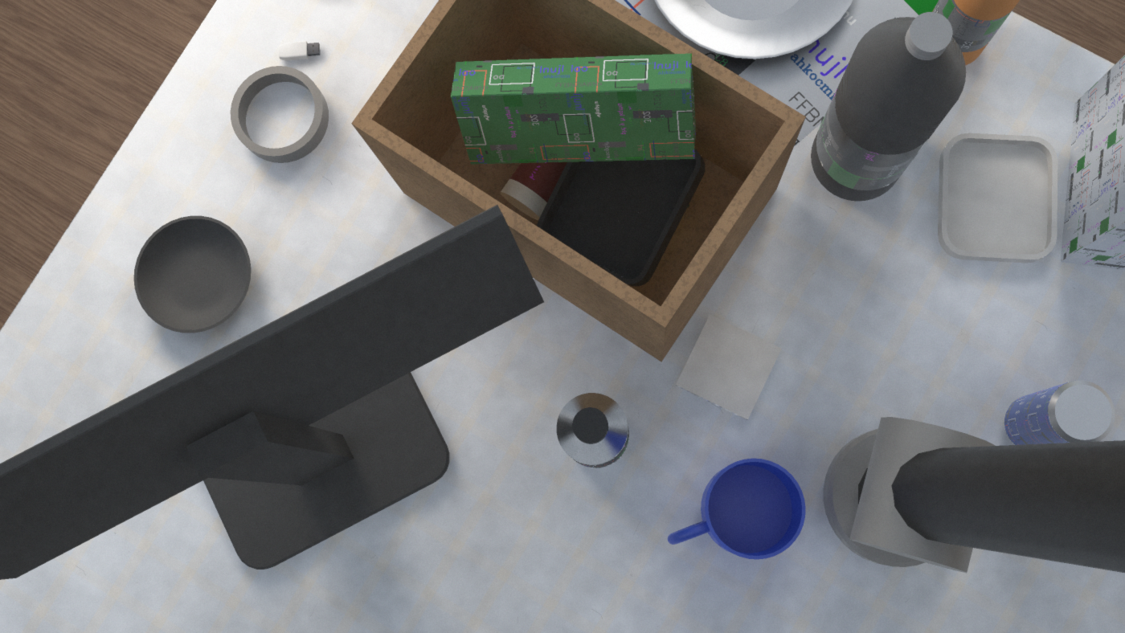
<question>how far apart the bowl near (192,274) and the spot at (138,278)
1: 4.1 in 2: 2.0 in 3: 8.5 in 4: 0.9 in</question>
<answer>2</answer>
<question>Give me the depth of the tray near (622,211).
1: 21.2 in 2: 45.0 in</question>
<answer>2</answer>
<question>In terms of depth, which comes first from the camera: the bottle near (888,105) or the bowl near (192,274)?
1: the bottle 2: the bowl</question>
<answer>1</answer>
